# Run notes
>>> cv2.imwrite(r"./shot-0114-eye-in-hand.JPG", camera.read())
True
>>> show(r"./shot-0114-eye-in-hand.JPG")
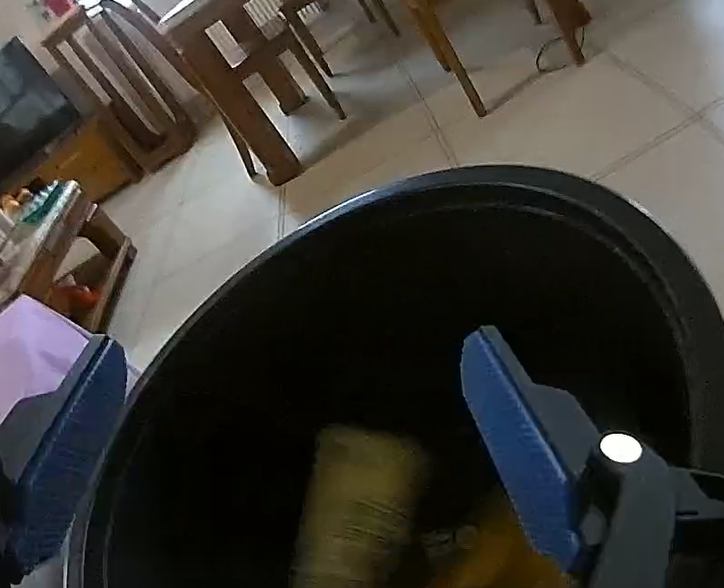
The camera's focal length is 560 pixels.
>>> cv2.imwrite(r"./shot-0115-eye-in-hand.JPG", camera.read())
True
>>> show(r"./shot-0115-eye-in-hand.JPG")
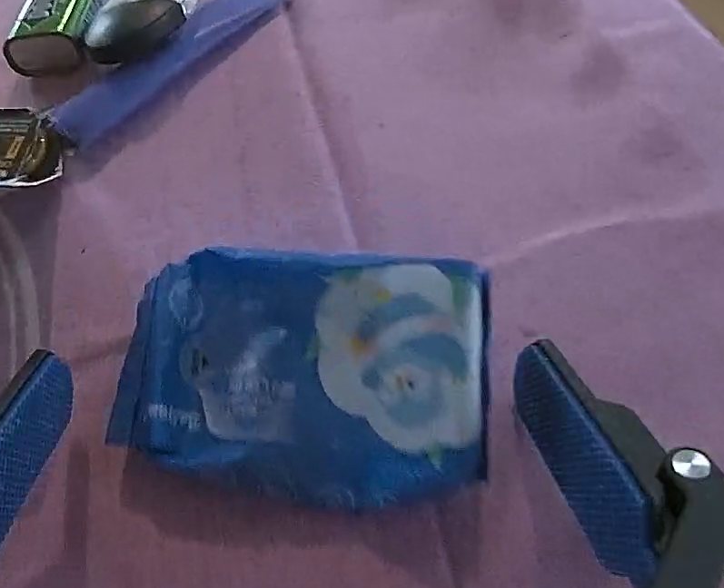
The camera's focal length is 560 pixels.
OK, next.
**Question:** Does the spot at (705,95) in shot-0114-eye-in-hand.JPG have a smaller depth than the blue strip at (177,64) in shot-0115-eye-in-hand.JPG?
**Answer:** No

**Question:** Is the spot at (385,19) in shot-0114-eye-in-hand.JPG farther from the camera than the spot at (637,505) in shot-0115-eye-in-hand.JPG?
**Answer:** Yes

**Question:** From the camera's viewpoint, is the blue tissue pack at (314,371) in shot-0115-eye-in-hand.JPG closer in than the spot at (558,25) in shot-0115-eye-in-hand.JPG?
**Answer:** Yes

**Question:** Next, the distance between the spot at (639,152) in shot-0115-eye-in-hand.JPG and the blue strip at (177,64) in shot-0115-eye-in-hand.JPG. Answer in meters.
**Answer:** 0.15

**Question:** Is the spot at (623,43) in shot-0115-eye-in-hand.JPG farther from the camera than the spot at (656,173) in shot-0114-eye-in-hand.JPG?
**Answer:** No

